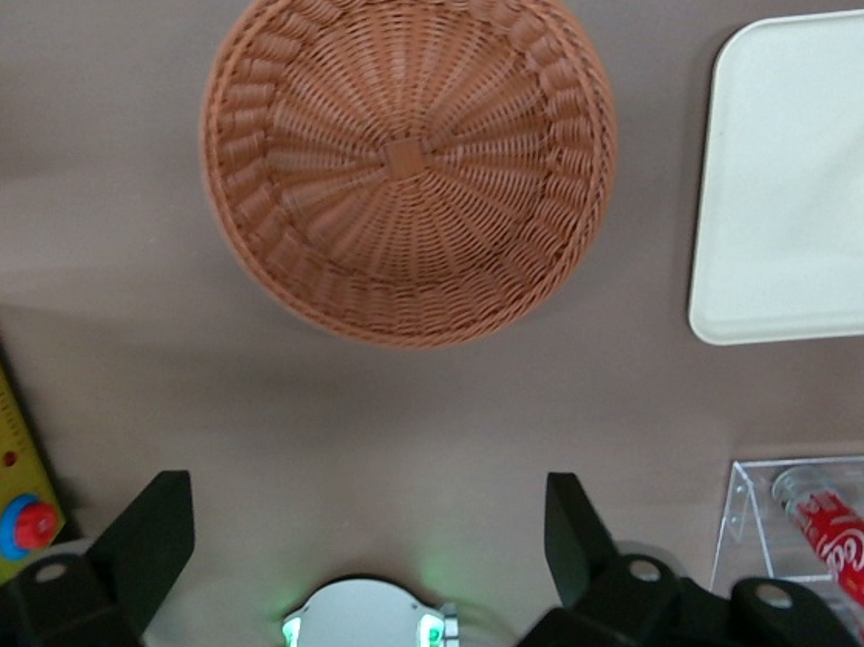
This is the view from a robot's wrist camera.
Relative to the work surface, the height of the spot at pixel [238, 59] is 5.8 cm.
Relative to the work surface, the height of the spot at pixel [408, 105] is 1.5 cm.
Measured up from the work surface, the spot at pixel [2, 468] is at 6.1 cm.
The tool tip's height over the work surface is 35.1 cm.
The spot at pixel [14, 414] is 2.4 cm above the work surface.
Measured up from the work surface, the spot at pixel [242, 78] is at 4.8 cm.
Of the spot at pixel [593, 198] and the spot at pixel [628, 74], the spot at pixel [628, 74] is lower.
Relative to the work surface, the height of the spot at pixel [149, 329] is 0.0 cm.
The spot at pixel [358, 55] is 1.5 cm above the work surface.
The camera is 47.6 cm above the work surface.
